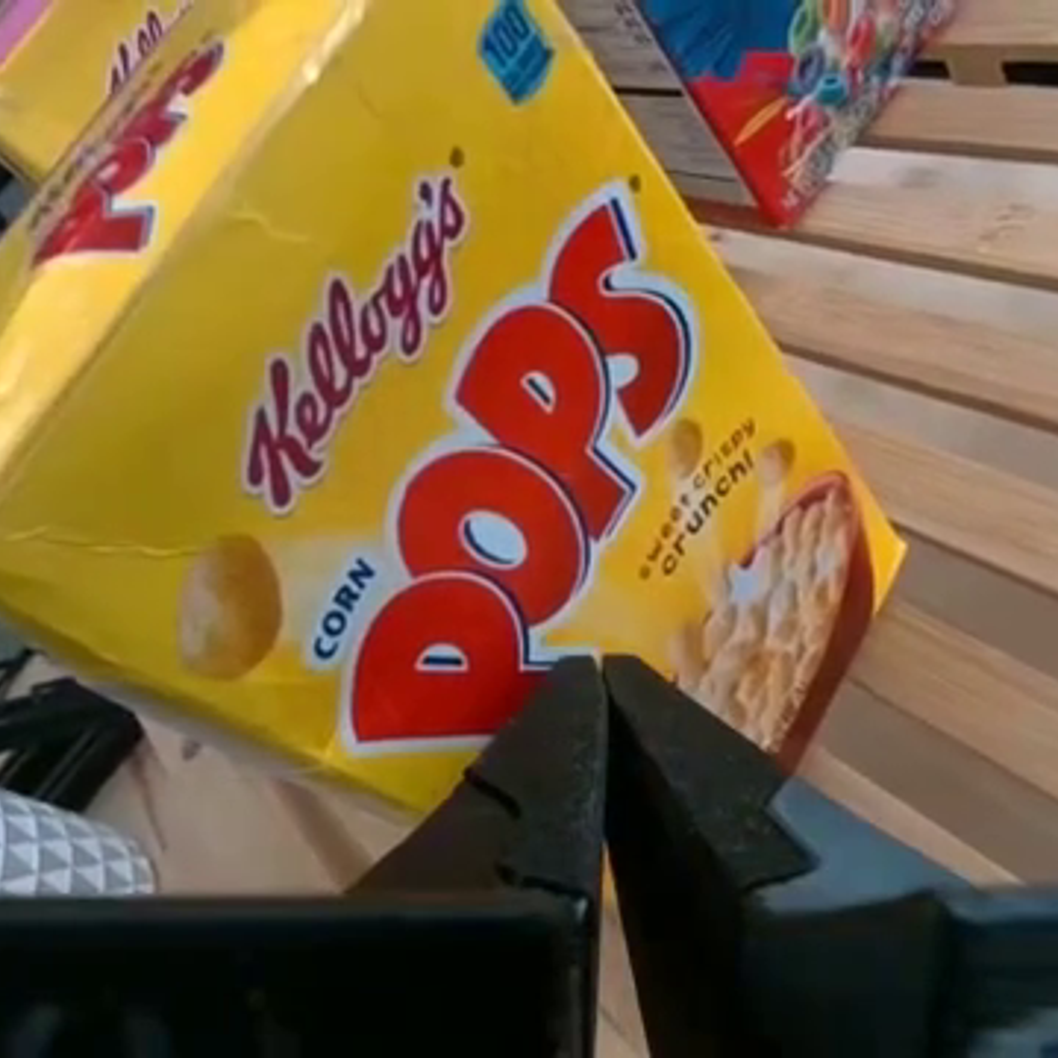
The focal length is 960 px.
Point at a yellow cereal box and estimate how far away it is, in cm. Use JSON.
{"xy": [345, 436], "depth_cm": 9.3}
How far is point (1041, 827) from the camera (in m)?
0.127
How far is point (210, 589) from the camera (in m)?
0.089
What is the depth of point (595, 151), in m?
0.098
